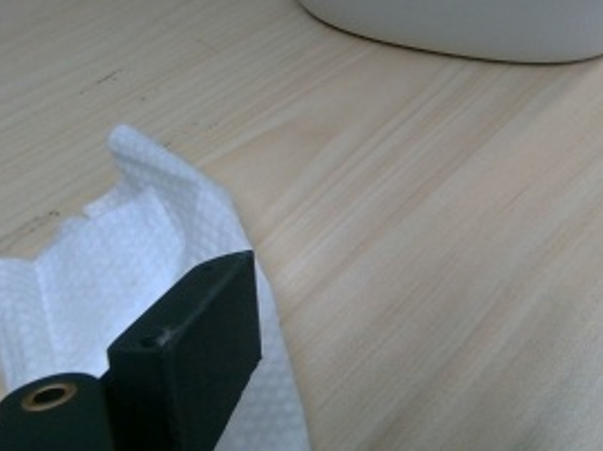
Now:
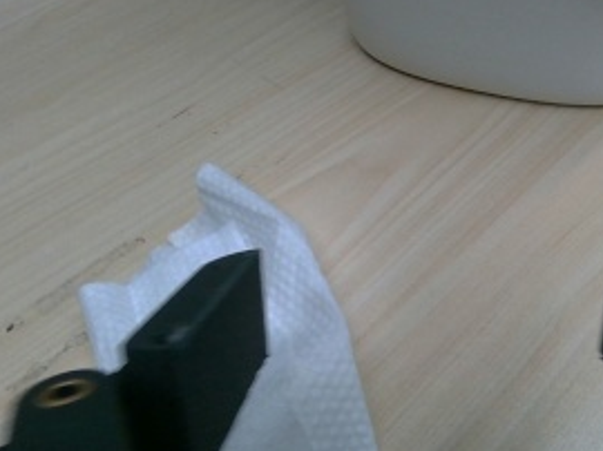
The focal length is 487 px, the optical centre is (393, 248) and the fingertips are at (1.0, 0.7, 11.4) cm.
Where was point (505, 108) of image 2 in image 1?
[456, 67]
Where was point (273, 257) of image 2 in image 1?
[194, 225]
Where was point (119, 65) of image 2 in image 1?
[39, 30]
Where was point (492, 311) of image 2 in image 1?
[438, 276]
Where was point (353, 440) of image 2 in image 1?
[280, 421]
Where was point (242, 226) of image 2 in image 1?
[162, 193]
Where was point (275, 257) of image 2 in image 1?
[196, 225]
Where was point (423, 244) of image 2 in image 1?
[364, 209]
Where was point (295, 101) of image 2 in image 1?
[232, 64]
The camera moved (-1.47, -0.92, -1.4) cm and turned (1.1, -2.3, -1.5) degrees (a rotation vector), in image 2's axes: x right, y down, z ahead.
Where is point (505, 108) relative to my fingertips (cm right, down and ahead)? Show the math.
In image 1: (456, 67)
Lens distortion: small
With the camera's turn undone = (456, 67) rotated by (-1.1, 2.3, 1.5) degrees = (480, 78)
Parallax in y = 78 - 108 = -30 px
Pixels from centre = 78 - 248 = -170 px
Depth = (focal length * move down - pixels from centre * move ahead) / parallax = (487 * (-0.92) - (-170) * (-1.4)) / (-30) = (-448.04 - 238) / (-30) = -686.04 / (-30) = 22.9 cm
Right of the camera = (x - centre x) * depth / focal length = (505 - 393) * 22.9 / 487 = 5.3 cm
Down from the camera = (y - centre y) * depth / focal length = (108 - 248) * 22.9 / 487 = -6.6 cm
Offset = (right, down, depth) - fingertips = (5.3, -6.6, 22.9) - (1.0, 0.7, 11.4) = (4.3, -7.3, 11.5) cm
If I closed now, would that point be between the fingertips? no
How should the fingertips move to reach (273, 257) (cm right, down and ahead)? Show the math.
In image 1: (194, 225)
Lens distortion: small
With the camera's turn undone = (194, 225) rotated by (-1.1, 2.3, 1.5) degrees = (217, 230)
Parallax in x = 217 - 273 = -56 px
Pixels from centre = 217 - 393 = -176 px
Depth = (focal length * move right - pixels from centre * move ahead) / parallax = (487 * (-1.47) - (-176) * (-1.4)) / (-56) = (-715.89 - 246.4) / (-56) = -962.29 / (-56) = 17.2 cm
Right of the camera = (x - centre x) * depth / focal length = (273 - 393) * 17.2 / 487 = -4.2 cm
Down from the camera = (y - centre y) * depth / focal length = (257 - 248) * 17.2 / 487 = 0.3 cm
Offset = (right, down, depth) - fingertips = (-4.2, 0.3, 17.2) - (1.0, 0.7, 11.4) = (-5.2, -0.4, 5.8) cm
If I closed now, would that point be between the fingertips? no
